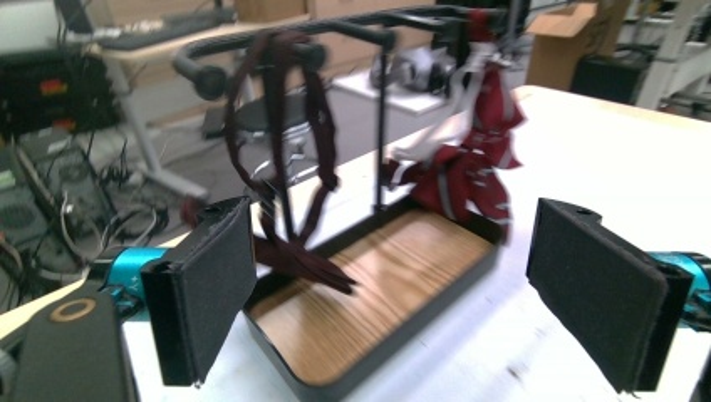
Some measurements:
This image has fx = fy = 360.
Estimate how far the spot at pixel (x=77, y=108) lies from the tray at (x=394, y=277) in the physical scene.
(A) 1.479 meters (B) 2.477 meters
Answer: B
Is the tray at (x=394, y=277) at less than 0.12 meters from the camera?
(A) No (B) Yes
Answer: A
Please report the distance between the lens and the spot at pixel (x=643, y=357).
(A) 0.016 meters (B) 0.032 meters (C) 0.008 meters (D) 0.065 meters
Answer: D
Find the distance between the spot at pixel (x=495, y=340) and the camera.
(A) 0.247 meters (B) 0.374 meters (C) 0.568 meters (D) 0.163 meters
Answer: A
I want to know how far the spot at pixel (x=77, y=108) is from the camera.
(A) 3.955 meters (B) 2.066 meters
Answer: B
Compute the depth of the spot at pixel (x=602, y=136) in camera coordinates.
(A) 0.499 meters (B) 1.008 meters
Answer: A
